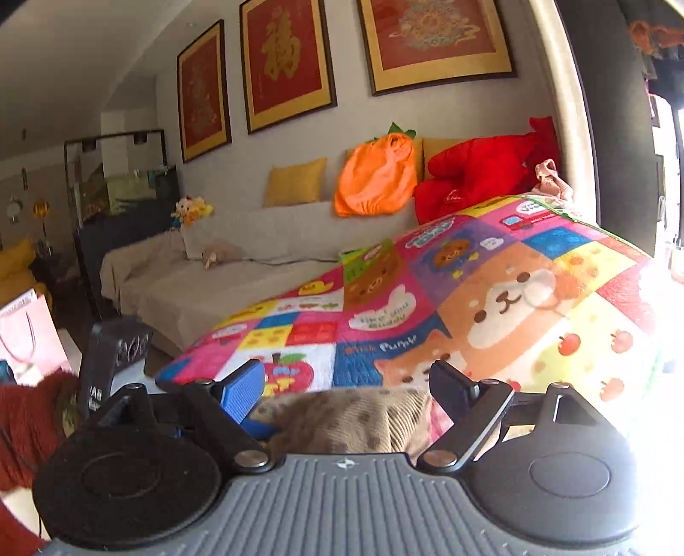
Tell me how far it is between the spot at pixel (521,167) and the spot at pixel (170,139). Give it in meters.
2.8 meters

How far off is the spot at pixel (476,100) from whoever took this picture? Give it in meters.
1.1 meters

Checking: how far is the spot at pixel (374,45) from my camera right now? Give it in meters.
1.2 meters

